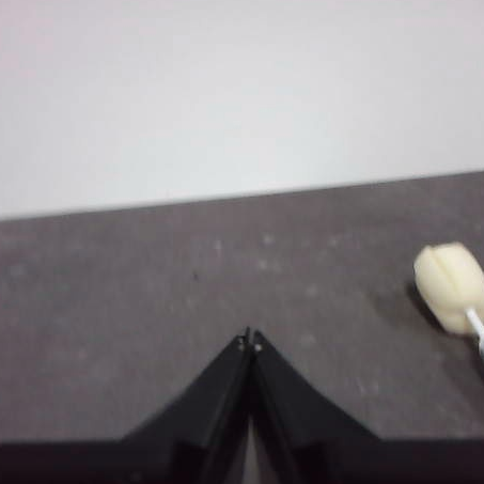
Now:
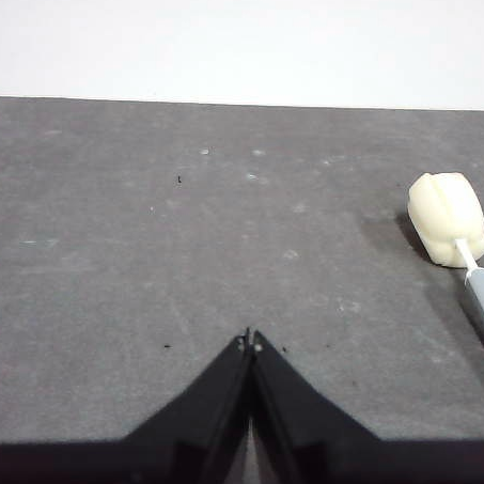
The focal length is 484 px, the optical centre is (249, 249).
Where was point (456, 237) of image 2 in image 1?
[465, 307]
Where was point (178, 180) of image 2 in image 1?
[195, 277]
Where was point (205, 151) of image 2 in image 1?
[218, 245]
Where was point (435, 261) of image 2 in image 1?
[449, 332]
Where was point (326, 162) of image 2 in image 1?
[333, 242]
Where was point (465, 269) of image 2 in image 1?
[477, 339]
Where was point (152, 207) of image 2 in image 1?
[172, 307]
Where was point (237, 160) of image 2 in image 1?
[249, 251]
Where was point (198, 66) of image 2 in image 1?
[204, 167]
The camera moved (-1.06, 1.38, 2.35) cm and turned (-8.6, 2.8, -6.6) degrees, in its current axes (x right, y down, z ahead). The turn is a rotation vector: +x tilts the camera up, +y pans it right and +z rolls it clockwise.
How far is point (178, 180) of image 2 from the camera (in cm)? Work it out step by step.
In image 1: (195, 277)
Lens distortion: small
With the camera's turn undone = (195, 277) rotated by (8.6, -2.8, 6.6) degrees = (172, 196)
Disparity in y = 196 - 180 = 16 px
Pixels from centre = 196 - 249 = -53 px
Depth = (focal length · move down - pixels from centre · move ahead) / disparity = (484 · 1.38 - (-53) · 2.35) / 16 = (667.92 - (-124.55)) / 16 = 792.47 / 16 = 49.5 cm
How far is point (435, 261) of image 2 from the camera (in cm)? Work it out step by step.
In image 1: (449, 332)
Lens distortion: small
With the camera's turn undone = (449, 332) rotated by (8.6, -2.8, 6.6) degrees = (412, 278)
Disparity in x = 412 - 435 = -23 px
Pixels from centre = 412 - 249 = 163 px
Depth = (focal length · move right - pixels from centre · move ahead) / disparity = (484 · (-1.06) - 163 · 2.35) / (-23) = (-513.04 - 383.05) / (-23) = -896.09 / (-23) = 39.0 cm
